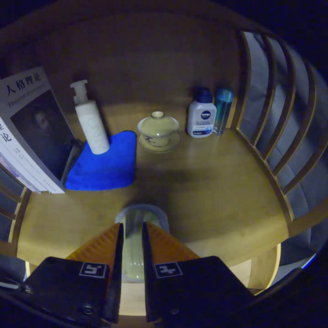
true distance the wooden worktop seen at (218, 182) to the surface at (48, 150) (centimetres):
31.5
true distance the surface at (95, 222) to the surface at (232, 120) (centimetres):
41.5
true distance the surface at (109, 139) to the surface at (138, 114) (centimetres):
9.9
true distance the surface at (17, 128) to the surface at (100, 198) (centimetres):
19.1
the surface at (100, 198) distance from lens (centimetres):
23.1
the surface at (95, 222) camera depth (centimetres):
19.8
